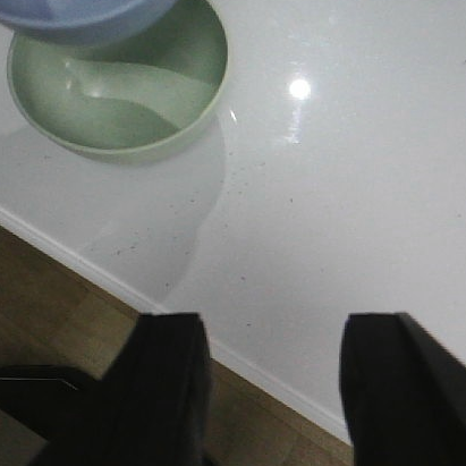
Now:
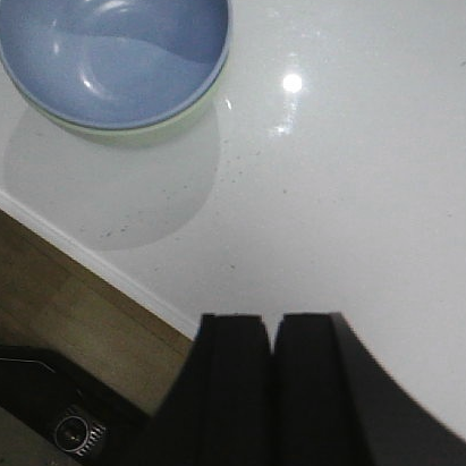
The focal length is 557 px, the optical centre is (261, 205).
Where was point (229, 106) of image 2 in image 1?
[233, 117]
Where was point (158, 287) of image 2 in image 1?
[170, 302]
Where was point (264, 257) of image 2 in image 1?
[275, 267]
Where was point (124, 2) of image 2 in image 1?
hidden
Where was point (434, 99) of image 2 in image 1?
[438, 99]
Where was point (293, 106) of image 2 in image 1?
[295, 114]
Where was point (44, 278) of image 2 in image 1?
[63, 296]
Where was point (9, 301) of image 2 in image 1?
[29, 320]
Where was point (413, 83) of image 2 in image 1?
[415, 84]
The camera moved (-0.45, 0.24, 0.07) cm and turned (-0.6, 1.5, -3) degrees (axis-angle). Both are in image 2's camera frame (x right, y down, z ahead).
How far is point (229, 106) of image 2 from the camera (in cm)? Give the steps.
Match in image 1: (233, 117)
Lens distortion: small
Corrected for the turn = (233, 117) rotated by (0.6, -1.5, 3) degrees = (223, 109)
Parallax in x = 223 − 229 = -6 px, too small to triangulate
Estimated depth ≈ 38.8 cm
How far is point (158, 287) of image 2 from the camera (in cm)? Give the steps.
Match in image 1: (170, 302)
Lens distortion: small
Corrected for the turn = (170, 302) rotated by (0.6, -1.5, 3) degrees = (150, 291)
Parallax in x = 150 − 158 = -8 px, too small to triangulate
Estimated depth ≈ 34.2 cm
